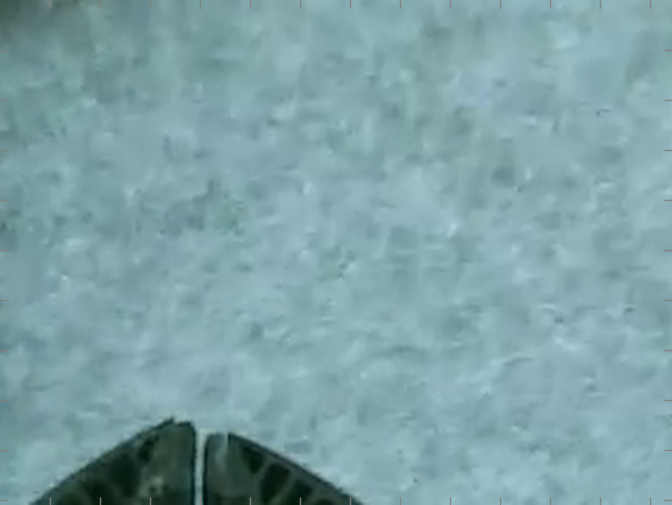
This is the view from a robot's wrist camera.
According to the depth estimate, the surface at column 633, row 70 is 19 centimetres from the camera.
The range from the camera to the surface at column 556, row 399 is 18 centimetres.
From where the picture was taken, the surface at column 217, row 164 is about 17 centimetres away.
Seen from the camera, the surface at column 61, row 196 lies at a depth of 16 centimetres.
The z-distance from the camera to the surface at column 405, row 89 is 18 centimetres.
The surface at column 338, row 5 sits 17 centimetres from the camera.
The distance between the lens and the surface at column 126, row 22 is 16 centimetres.
